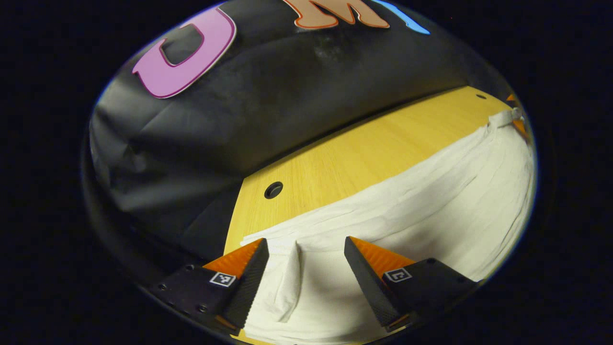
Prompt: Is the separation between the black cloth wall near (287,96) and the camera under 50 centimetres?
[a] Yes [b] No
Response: a

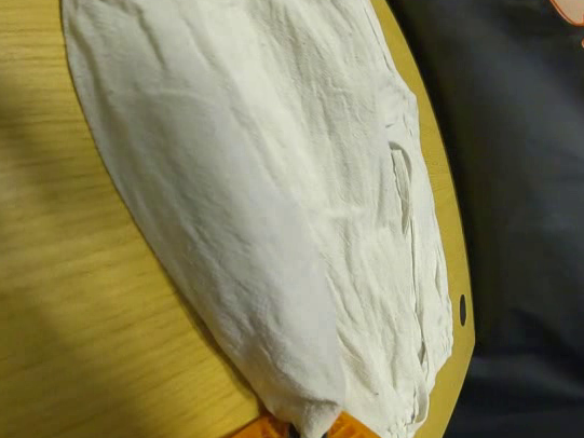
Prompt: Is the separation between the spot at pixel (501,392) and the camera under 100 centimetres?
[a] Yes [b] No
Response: a

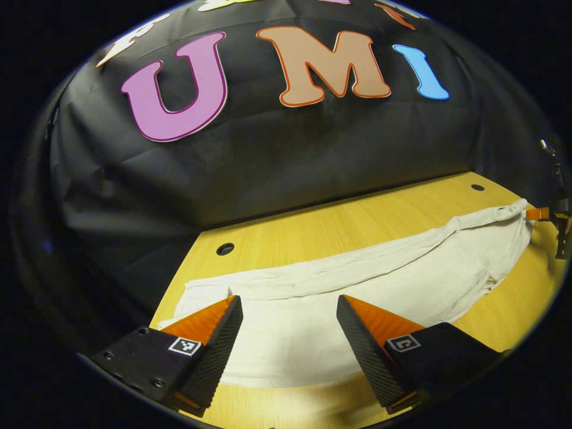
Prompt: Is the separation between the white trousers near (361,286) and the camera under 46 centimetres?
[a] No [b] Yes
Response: b

